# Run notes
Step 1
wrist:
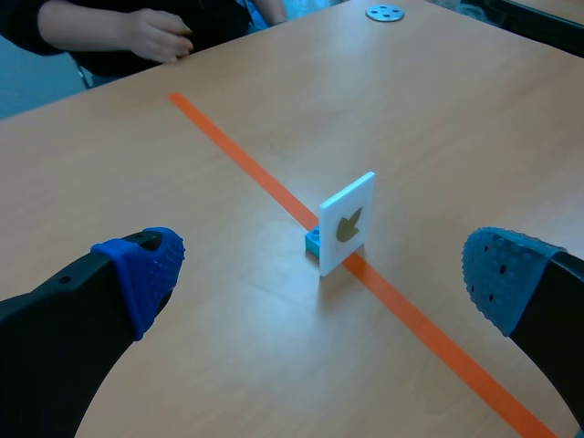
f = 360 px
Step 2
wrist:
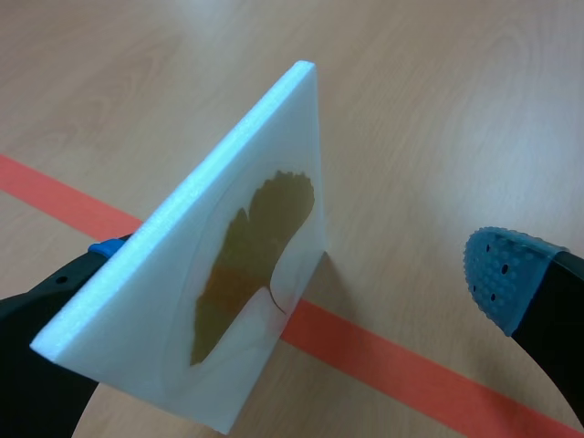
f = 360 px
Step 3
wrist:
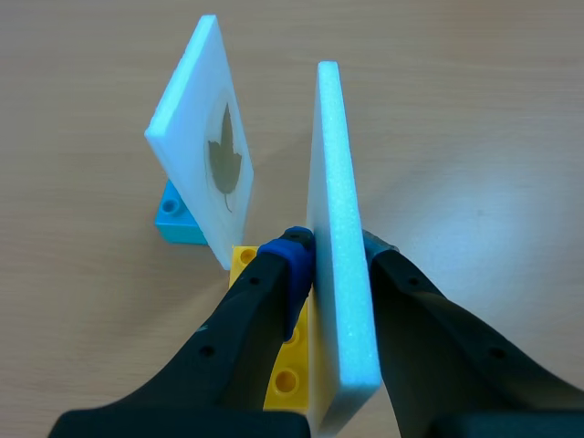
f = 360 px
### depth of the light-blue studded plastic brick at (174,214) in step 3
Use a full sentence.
The light-blue studded plastic brick at (174,214) in step 3 sits 16.3 centimeters from the camera.

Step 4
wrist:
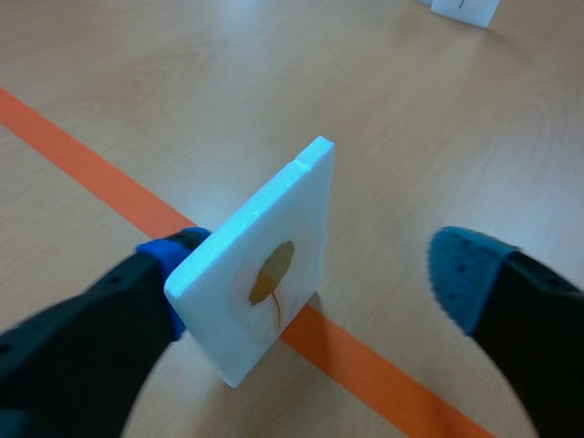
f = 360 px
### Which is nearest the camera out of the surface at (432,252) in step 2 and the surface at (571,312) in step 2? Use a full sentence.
In the depth comparison of the surface at (432,252) in step 2 and the surface at (571,312) in step 2, the closer one is the surface at (571,312) in step 2.

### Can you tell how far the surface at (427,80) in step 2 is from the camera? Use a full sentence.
The surface at (427,80) in step 2 lies at roughly 23.0 centimeters from the camera.

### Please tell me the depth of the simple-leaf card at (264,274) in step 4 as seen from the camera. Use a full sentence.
The range from the camera to the simple-leaf card at (264,274) in step 4 is 10.2 centimeters.

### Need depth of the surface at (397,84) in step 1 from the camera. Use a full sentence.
The surface at (397,84) in step 1 sits 55.5 centimeters from the camera.

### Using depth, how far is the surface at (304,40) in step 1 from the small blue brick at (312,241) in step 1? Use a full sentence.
The Euclidean distance from the surface at (304,40) in step 1 to the small blue brick at (312,241) in step 1 measures 46.5 centimeters.

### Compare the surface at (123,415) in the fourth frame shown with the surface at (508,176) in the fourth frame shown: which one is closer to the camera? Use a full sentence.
Out of the surface at (123,415) in the fourth frame shown and the surface at (508,176) in the fourth frame shown, closest to the camera is the surface at (123,415) in the fourth frame shown.

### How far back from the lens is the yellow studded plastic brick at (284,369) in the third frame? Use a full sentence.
Seen from the camera, the yellow studded plastic brick at (284,369) in the third frame lies at a depth of 14.6 centimeters.

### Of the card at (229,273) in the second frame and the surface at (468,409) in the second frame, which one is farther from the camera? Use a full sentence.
In terms of distance to the camera, between the surface at (468,409) in the second frame and the card at (229,273) in the second frame the larger belongs to the surface at (468,409) in the second frame.

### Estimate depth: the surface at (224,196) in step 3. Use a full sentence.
The camera is separated from the surface at (224,196) in step 3 by 14.5 centimeters.

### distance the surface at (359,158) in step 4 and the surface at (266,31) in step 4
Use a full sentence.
distance from the surface at (359,158) in step 4 to the surface at (266,31) in step 4 is roughly 16.7 centimeters

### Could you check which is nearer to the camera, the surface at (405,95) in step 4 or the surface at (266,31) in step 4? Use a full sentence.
Of the surface at (405,95) in step 4 and the surface at (266,31) in step 4, the one in front from the camera's view is the surface at (405,95) in step 4.

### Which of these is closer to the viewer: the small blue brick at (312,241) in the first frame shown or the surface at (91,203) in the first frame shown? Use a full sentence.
Comparing the small blue brick at (312,241) in the first frame shown and the surface at (91,203) in the first frame shown, the smaller distance from the camera belongs to the small blue brick at (312,241) in the first frame shown.

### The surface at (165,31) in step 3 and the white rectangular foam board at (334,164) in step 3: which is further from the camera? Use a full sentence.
For the surface at (165,31) in step 3 versus the white rectangular foam board at (334,164) in step 3, the deeper object is the surface at (165,31) in step 3.

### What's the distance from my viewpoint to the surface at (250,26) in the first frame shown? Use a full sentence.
The surface at (250,26) in the first frame shown appears at a camera distance of 85.2 centimeters.

